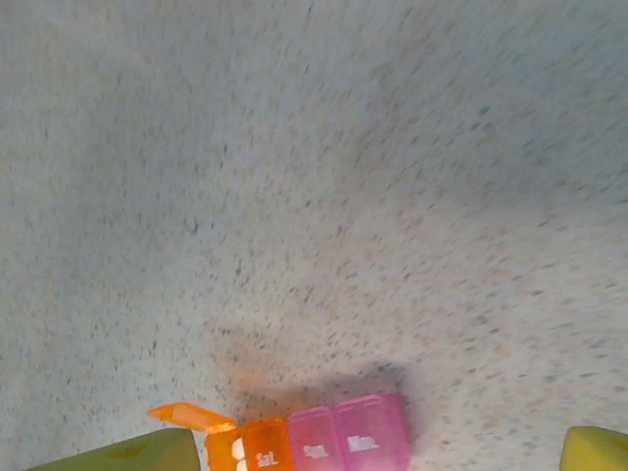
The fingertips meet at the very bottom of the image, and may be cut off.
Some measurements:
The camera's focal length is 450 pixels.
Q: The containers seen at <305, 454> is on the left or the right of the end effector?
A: left
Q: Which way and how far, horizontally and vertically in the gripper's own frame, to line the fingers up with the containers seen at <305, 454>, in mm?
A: 35 to the left, 103 down
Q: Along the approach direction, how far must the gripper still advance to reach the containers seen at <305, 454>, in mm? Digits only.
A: 95
